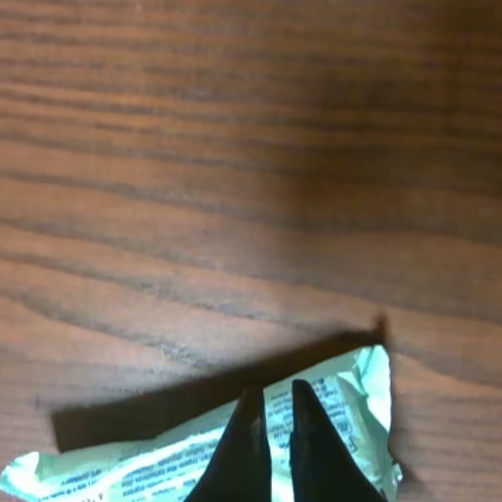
how far left-right is the green packet near column 132, row 478 relative to the hand
Measure in millimetres. Tell me briefly.
39 millimeters to the left, roughly.
If the end effector travels 57 millimeters straight along where it's pointed, does it stop short of the green packet near column 132, row 478?
No.
Give the up/down error between the gripper's forward axis and the green packet near column 132, row 478, measured in the wrist camera view. Measure in millimetres. Tell me briefly.
44 millimeters down in the tool frame.
